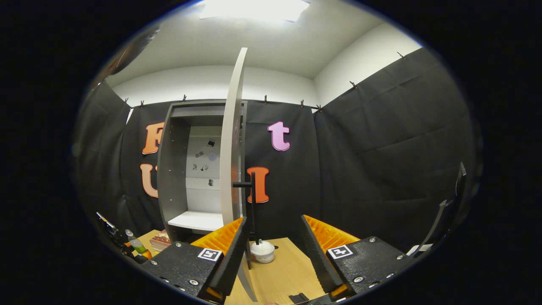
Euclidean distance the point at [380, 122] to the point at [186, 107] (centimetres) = 90.9
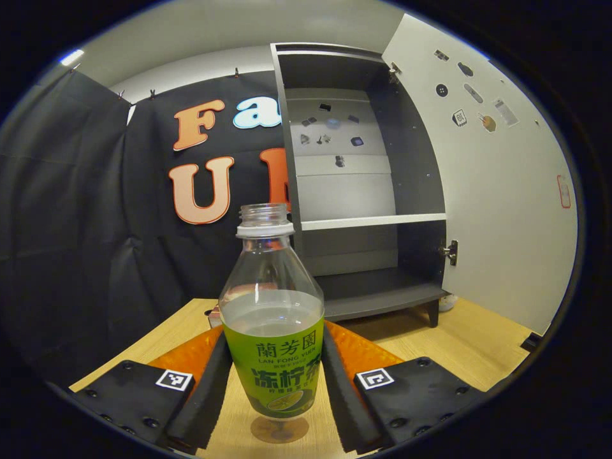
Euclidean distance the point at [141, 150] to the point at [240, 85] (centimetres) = 65.8
